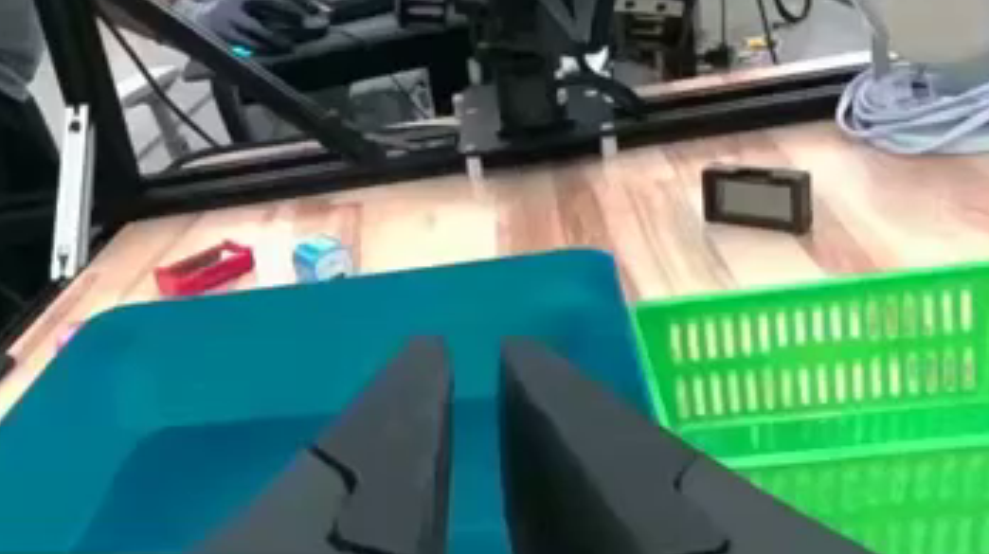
Q: What's the horizontal offset of the small bright-green slotted plastic basket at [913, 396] from the tool tip in this view?
A) 20.3 cm to the right
B) 20.3 cm to the left
A: A
Q: Still short of the small bright-green slotted plastic basket after the jaws advance 9.4 cm straight ahead?
A) No
B) Yes
A: B
Q: Gripper frame: the small bright-green slotted plastic basket's up/down offset from the tool axis?
A) 14.5 cm up
B) 14.5 cm down
A: B
